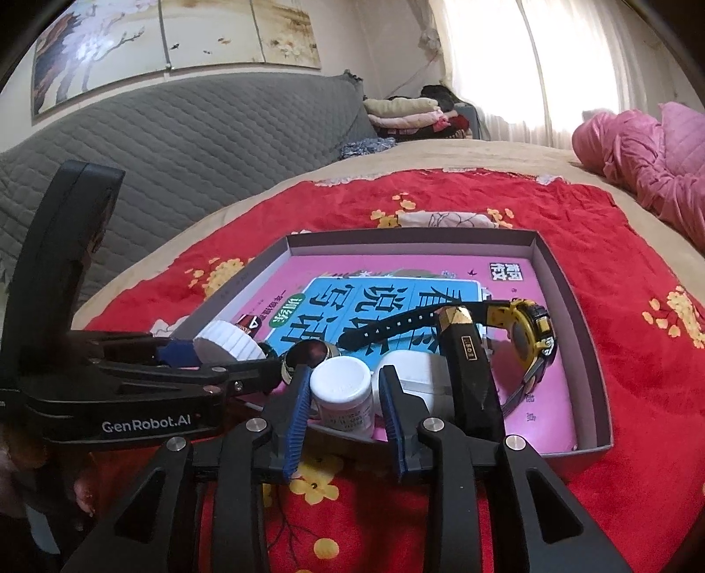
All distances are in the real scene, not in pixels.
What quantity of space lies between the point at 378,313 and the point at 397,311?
0.050 ft

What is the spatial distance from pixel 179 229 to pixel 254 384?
30.02 inches

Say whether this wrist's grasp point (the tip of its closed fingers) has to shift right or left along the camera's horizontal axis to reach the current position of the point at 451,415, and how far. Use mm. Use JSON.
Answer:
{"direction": "right", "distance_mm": 48}

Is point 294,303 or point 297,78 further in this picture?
point 297,78

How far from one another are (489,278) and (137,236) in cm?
81.2

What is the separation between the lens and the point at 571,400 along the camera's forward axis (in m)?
0.108

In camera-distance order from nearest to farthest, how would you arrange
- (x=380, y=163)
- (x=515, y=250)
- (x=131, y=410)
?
1. (x=131, y=410)
2. (x=515, y=250)
3. (x=380, y=163)

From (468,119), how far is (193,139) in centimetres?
232.7

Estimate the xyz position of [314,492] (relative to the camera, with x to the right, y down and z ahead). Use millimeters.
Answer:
(-18, 102, 120)

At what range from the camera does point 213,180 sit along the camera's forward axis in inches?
30.04

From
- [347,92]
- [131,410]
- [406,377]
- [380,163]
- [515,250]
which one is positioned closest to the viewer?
[131,410]

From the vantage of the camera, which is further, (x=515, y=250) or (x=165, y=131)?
(x=165, y=131)

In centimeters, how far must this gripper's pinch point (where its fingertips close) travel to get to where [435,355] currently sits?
5.1

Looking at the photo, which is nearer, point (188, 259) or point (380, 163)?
point (188, 259)

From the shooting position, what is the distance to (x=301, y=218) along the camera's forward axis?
47.7 centimetres

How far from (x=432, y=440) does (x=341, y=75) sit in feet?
7.073

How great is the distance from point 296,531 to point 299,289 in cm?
22.1

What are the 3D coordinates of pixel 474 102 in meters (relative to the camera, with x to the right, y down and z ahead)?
(1.232, -1.928, 1.891)

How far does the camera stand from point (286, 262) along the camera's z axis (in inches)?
13.29

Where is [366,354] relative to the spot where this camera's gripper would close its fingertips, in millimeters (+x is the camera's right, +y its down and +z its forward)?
(12, -1, 55)

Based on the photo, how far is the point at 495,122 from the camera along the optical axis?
1.909 meters

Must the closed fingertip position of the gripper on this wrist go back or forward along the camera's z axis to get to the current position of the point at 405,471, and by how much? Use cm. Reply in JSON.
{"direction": "back", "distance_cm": 6.7}

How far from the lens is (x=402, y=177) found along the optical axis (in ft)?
1.869

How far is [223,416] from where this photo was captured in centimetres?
9.1

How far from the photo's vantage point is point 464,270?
24.4 cm

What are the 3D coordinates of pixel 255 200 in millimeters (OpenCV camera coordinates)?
(-286, -317, 775)

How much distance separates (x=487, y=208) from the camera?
34.3 cm
